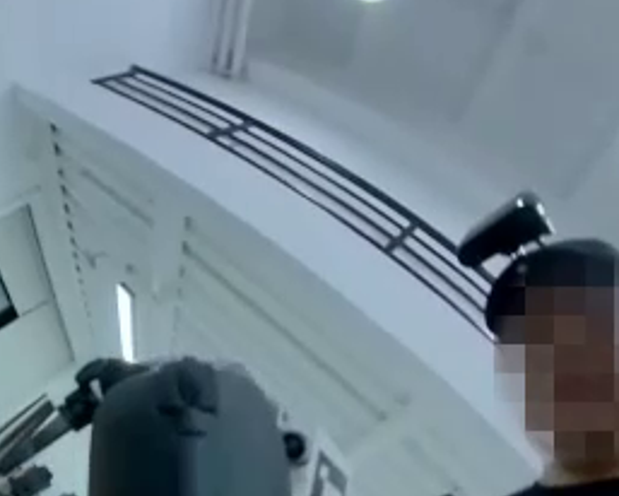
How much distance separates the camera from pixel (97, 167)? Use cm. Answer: 260.5
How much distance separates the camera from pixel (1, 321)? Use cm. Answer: 340.7
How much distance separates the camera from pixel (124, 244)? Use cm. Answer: 282.7
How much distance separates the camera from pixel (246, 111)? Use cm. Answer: 323.2
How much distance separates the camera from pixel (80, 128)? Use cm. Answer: 216.7
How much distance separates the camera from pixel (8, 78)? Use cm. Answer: 225.6
